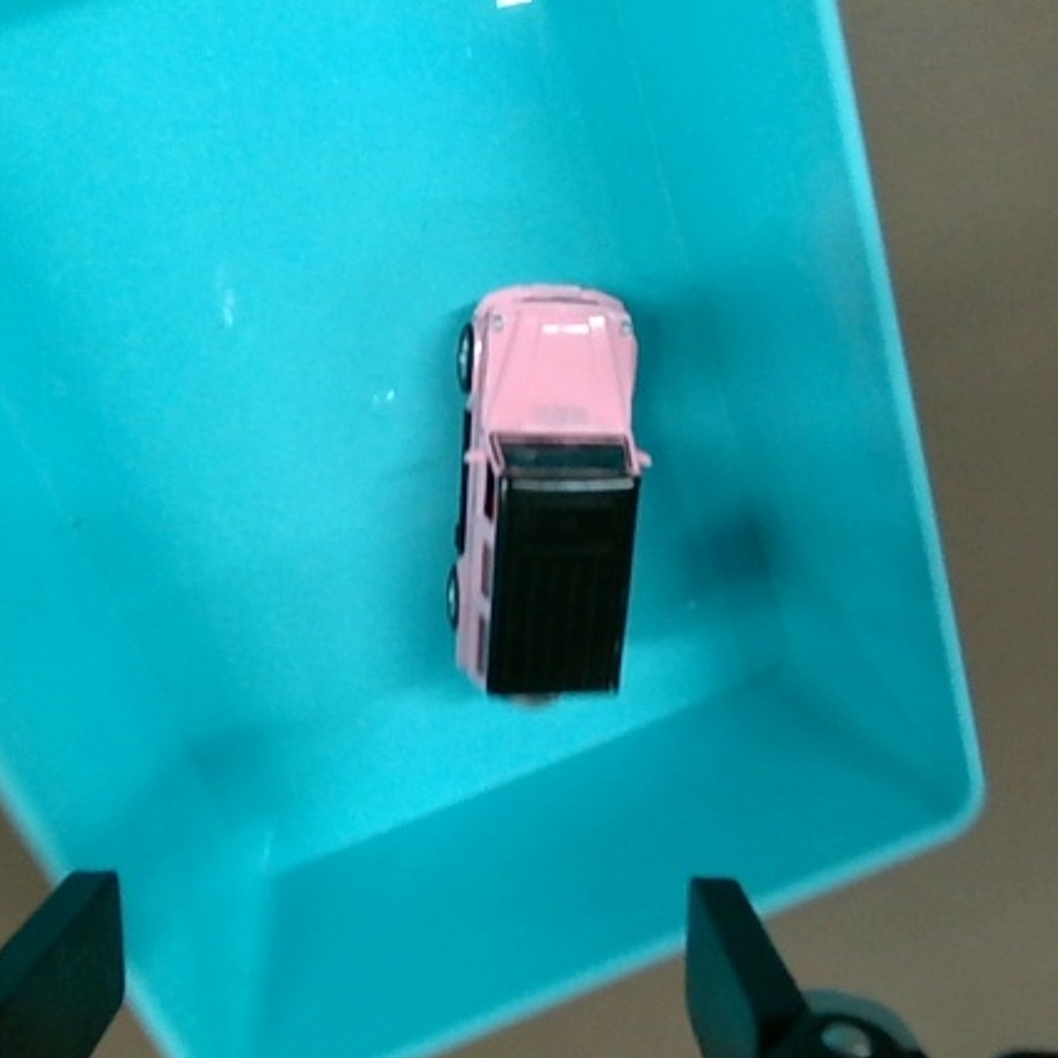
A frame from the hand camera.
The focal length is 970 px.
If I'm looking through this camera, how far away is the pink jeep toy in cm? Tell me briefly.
Looks like 27 centimeters.

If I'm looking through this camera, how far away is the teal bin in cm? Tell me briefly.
Looks like 30 centimeters.

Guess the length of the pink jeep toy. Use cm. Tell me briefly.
I'd say 13 centimeters.

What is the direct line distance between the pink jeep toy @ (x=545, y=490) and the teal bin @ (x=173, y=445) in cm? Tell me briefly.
12 centimeters

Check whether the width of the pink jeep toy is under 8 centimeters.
Yes

